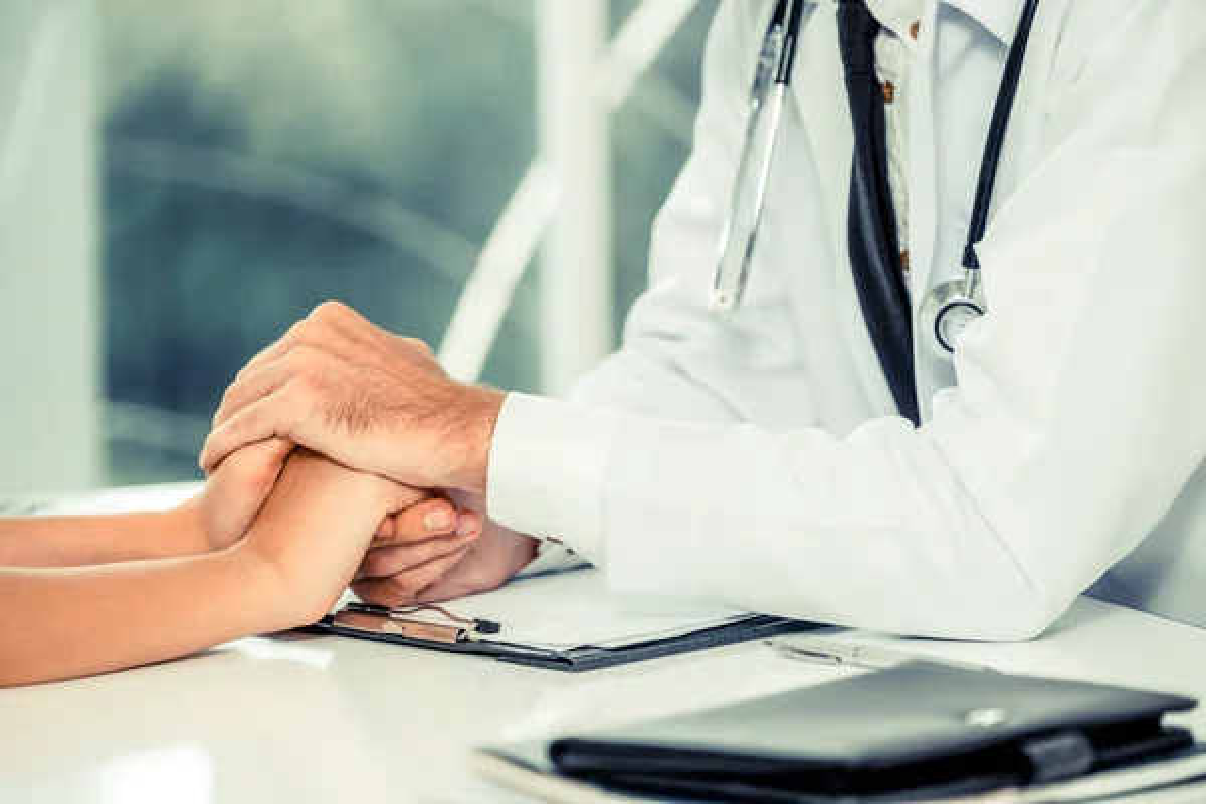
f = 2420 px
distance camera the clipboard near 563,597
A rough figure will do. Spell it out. One hundred fifty-five centimetres.
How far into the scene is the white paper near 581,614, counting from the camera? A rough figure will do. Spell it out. One hundred forty-eight centimetres.
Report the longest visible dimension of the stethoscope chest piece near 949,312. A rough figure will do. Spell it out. Six centimetres.
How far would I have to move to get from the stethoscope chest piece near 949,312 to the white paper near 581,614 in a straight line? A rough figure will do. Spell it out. Thirty-one centimetres.
